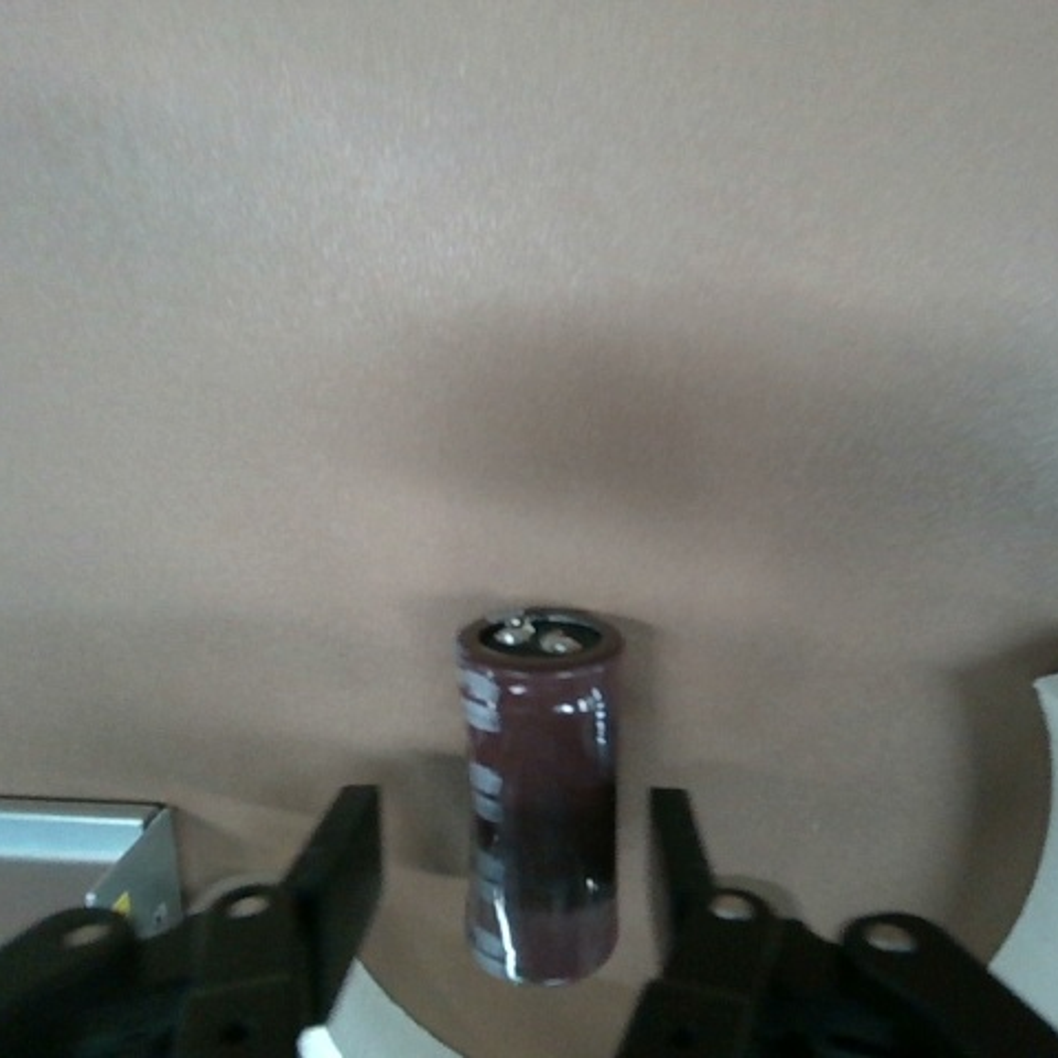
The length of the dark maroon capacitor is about 0.06 m.
